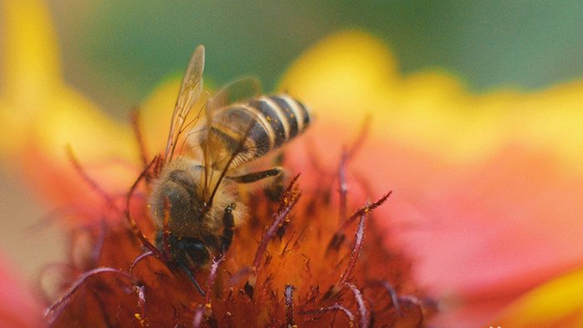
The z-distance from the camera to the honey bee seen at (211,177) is 6cm.
